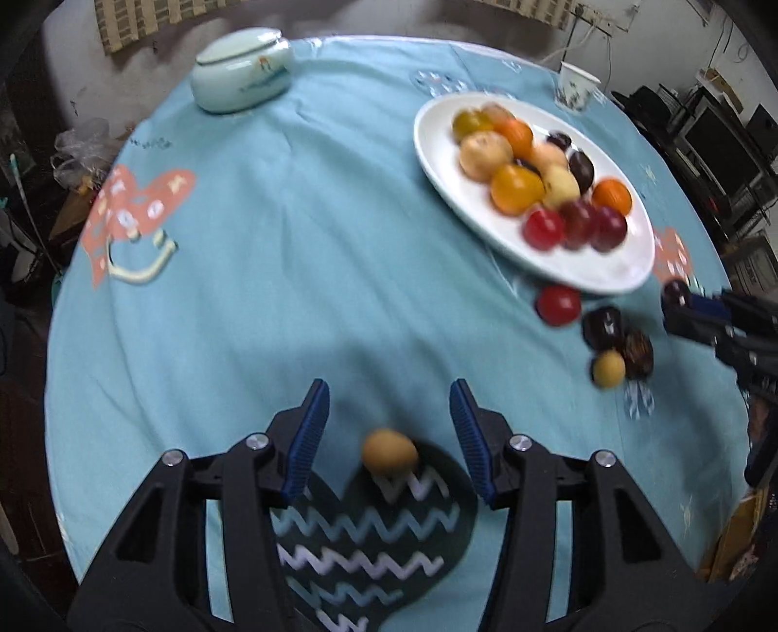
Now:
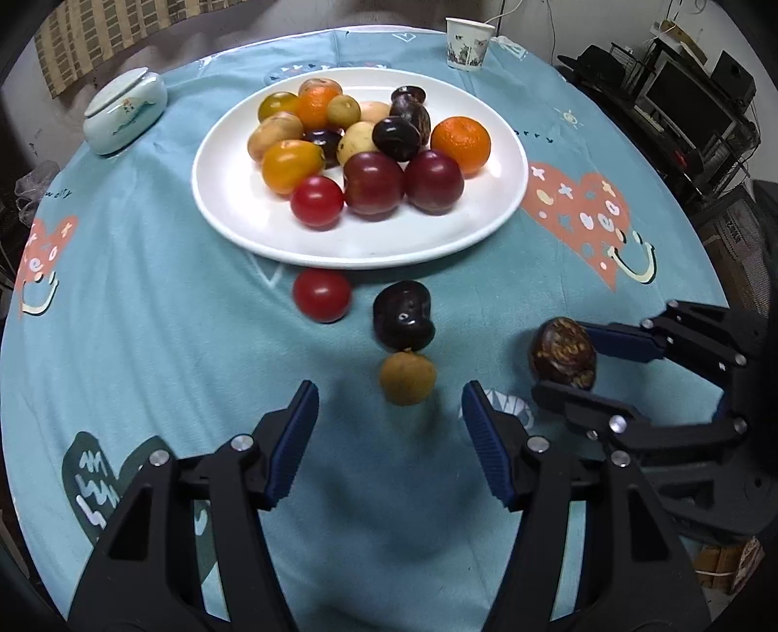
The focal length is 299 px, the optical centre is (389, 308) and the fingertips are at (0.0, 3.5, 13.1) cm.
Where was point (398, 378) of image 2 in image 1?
[614, 372]
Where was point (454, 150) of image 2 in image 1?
[615, 207]
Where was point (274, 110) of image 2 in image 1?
[476, 127]
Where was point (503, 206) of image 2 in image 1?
[645, 259]
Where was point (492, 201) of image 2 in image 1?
[634, 251]
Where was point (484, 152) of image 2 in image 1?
[628, 211]
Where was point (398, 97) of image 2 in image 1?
[573, 150]
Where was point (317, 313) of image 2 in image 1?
[556, 321]
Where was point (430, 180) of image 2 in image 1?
[610, 230]
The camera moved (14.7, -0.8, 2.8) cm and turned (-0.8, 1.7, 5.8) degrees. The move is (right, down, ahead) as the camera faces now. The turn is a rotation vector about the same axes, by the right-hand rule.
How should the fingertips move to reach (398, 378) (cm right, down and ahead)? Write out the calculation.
Match in image 1: (614, 372)
Lens distortion: too large to triangulate
Depth ≈ 13.4 cm
Right of the camera = (x − centre x) × depth ÷ focal length = (398 − 389) × 13.4 ÷ 299 = 0.4 cm
Down from the camera = (y − centre y) × depth ÷ focal length = (378 − 308) × 13.4 ÷ 299 = 3.1 cm
From the fingertips = (right, down, depth) − fingertips = (0.4, 3.1, 13.4) − (0.0, 3.5, 13.1) = (0.4, -0.4, 0.3) cm
Is that point where the fingertips would close? yes
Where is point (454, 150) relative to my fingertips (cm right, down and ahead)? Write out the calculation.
Match in image 1: (615, 207)
Lens distortion: too large to triangulate
Depth ≈ 18.4 cm
Right of the camera ≈ 4.6 cm
Down from the camera ≈ -11.0 cm
From the fingertips = (right, down, depth) − fingertips = (4.6, -11.0, 18.4) − (0.0, 3.5, 13.1) = (4.6, -14.5, 5.3) cm
Is that point where the fingertips would close? no
